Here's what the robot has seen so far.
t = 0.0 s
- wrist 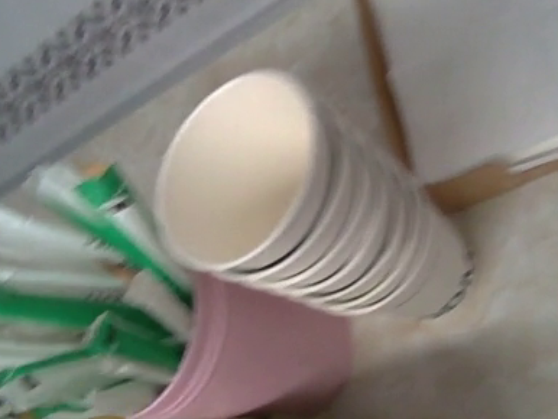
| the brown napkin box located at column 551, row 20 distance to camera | 34.9 centimetres |
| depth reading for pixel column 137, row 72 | 70.4 centimetres |
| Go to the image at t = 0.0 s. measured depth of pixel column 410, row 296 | 30.3 centimetres |
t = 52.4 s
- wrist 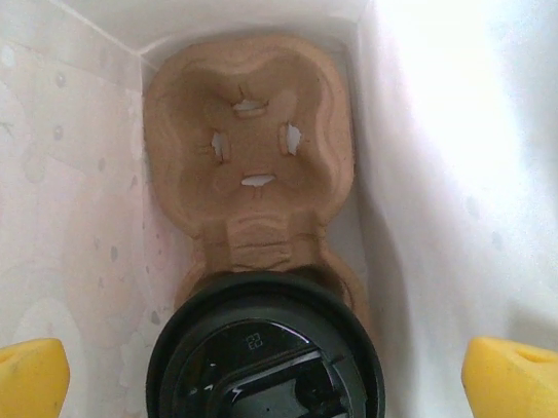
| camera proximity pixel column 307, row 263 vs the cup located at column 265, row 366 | The cup located at column 265, row 366 |
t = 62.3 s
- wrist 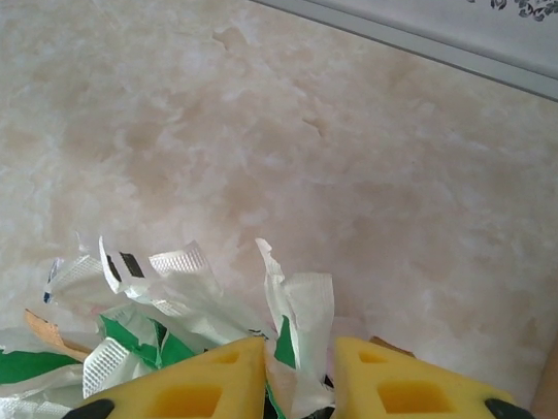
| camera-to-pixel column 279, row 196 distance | 36.5 centimetres |
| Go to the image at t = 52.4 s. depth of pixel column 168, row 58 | 20.6 centimetres |
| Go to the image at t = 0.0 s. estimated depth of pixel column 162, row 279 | 31.6 centimetres |
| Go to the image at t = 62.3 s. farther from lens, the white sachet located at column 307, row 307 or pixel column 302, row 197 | Pixel column 302, row 197 |
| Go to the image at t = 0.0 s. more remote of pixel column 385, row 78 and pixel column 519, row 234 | Pixel column 385, row 78 |
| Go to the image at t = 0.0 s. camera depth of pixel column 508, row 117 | 35.1 centimetres |
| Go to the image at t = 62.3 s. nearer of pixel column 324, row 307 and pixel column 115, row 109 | Pixel column 324, row 307 |
